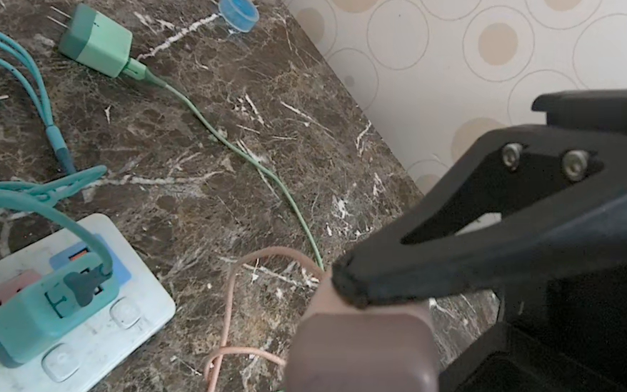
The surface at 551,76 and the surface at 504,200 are 62.5 cm apart.
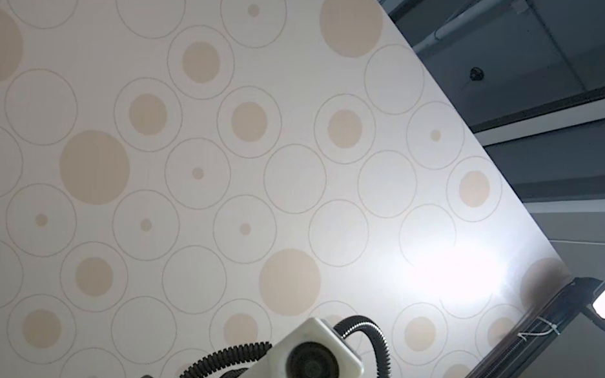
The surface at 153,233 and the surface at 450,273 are 51.3 cm apart.
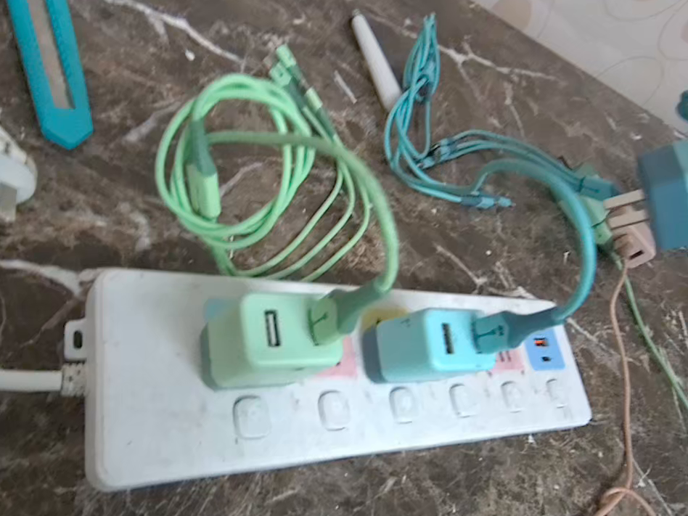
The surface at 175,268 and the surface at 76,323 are 5.5 cm apart.
